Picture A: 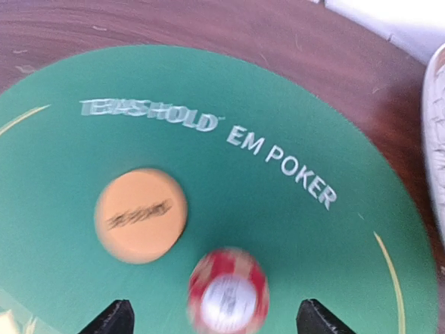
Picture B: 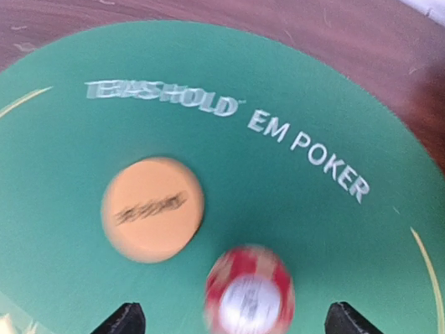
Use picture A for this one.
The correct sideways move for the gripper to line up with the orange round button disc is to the left.
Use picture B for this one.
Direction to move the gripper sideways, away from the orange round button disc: right.
